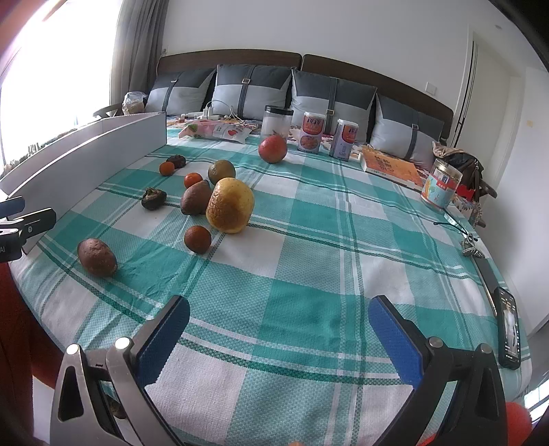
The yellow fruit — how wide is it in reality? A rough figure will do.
around 51 millimetres
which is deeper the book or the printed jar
the book
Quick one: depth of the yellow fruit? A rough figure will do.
around 225 millimetres
